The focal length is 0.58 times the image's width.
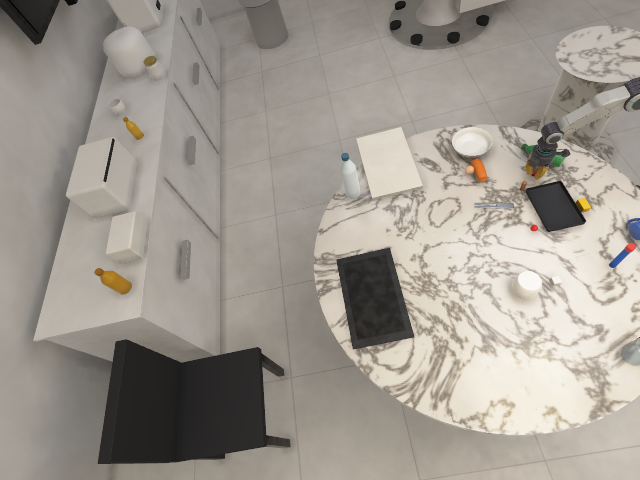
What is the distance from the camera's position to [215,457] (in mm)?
2004

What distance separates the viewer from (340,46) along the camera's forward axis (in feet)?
12.335

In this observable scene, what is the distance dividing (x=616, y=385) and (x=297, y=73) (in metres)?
3.439

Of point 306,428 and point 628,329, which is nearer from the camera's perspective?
point 628,329

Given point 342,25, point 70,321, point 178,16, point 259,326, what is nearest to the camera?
point 70,321

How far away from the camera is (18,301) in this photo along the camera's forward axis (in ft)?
6.123

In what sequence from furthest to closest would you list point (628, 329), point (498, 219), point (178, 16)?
point (178, 16) > point (498, 219) > point (628, 329)

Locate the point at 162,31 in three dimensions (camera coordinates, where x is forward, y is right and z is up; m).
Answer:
(2.897, -1.207, 1.597)

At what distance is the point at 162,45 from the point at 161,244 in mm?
1684

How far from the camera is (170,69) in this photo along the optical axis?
2.680m

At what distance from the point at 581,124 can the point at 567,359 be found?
33.45 inches

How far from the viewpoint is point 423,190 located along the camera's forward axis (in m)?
1.764

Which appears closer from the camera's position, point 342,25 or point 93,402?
point 93,402

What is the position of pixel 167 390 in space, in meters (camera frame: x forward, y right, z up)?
(1.753, -0.707, -0.698)

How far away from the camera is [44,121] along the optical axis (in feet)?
7.560

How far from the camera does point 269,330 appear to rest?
2.427 meters

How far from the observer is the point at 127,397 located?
1.483m

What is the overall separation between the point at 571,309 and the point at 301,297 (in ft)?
5.023

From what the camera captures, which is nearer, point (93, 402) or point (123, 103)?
point (93, 402)

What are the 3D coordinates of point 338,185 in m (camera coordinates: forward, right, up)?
(2.896, 0.142, 0.417)

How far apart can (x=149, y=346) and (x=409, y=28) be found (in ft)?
11.439

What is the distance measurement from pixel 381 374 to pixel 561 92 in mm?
2000

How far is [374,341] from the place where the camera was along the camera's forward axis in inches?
57.39
